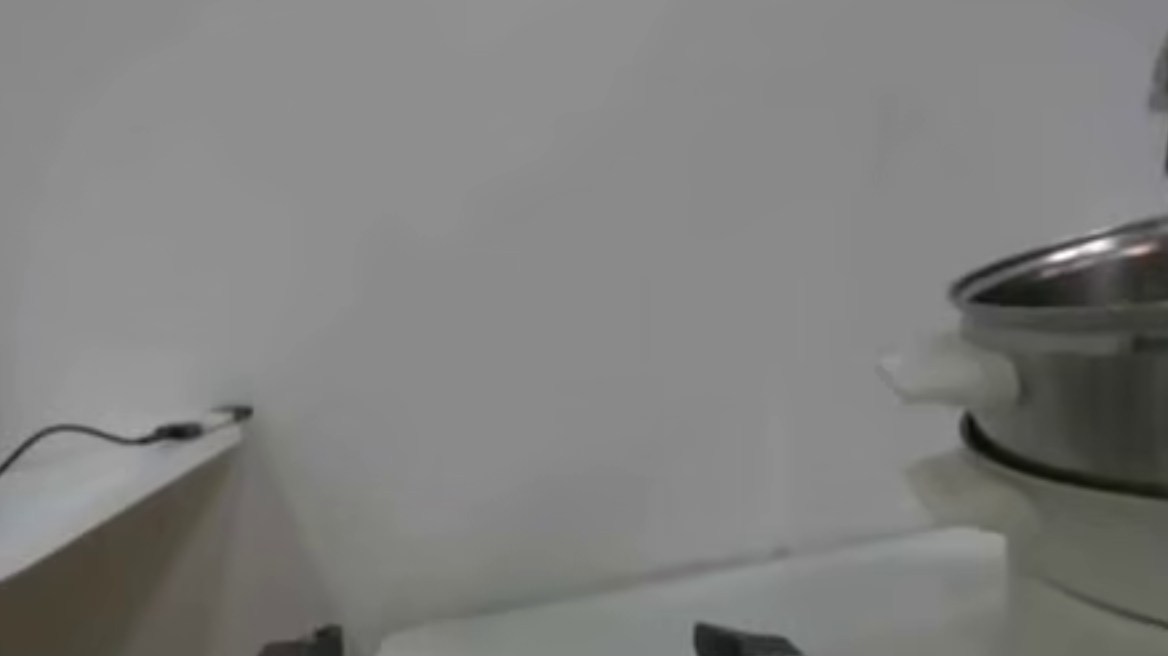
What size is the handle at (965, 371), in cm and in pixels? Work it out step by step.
Actual size ≈ 6.4 cm
Opposite edges: (878, 361), (1016, 378)
Apparent size = √((1016 - 878)² + (378 - 361)²) = 139 px
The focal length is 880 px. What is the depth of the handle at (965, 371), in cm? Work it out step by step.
Distance = focal length · actual size / apparent size = 880 · 6.4 / 139 = 40.5 cm
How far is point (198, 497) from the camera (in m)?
0.781
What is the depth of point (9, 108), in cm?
73.0
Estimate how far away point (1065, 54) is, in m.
0.600
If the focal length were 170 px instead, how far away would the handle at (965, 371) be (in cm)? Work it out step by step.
Distance = focal length · actual size / apparent size = 170 · 6.4 / 139 = 7.8 cm
